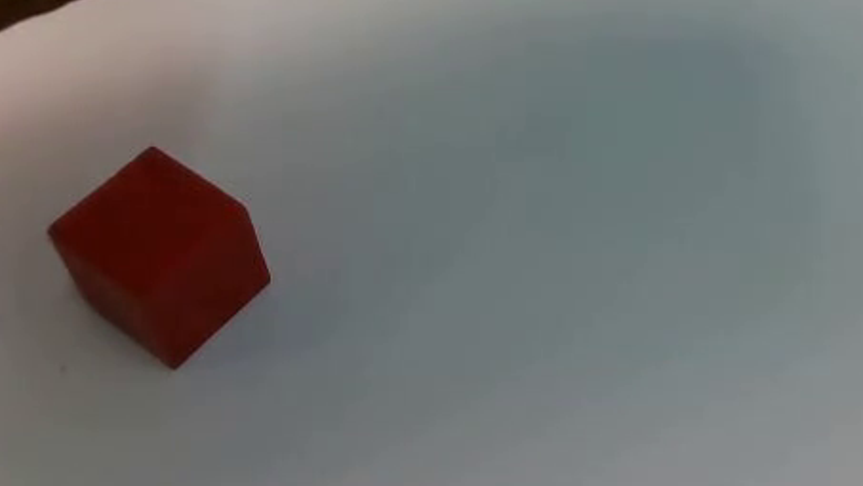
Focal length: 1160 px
Verify: width of the cube > 4.2 cm?
Answer:
Yes.
Give the depth of the cube relative to the camera.
Answer:
~40.3 cm.
